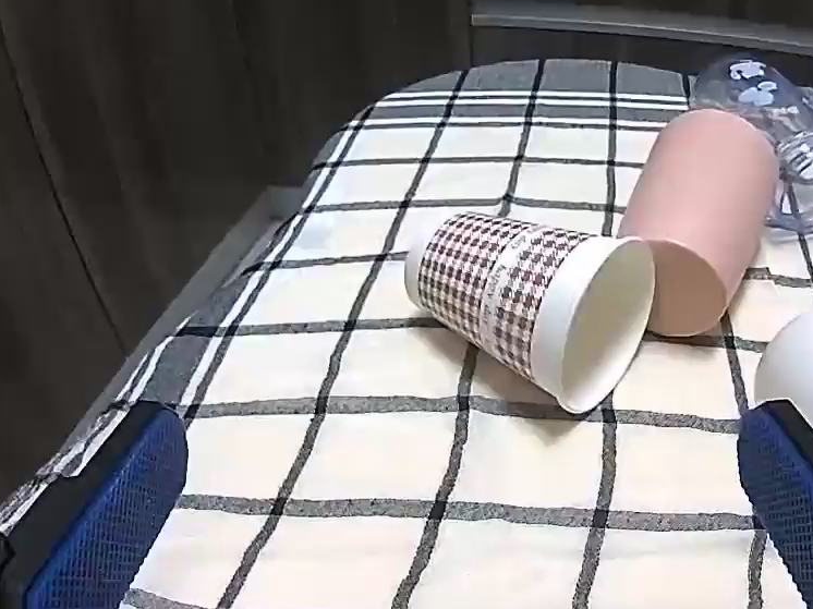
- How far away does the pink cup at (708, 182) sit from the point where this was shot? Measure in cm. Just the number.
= 29.8
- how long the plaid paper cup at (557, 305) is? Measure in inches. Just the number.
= 4.0
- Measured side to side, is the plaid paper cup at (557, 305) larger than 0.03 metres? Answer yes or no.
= yes
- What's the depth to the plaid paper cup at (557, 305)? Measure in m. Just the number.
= 0.238
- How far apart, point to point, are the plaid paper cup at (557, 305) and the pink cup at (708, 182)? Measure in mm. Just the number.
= 112
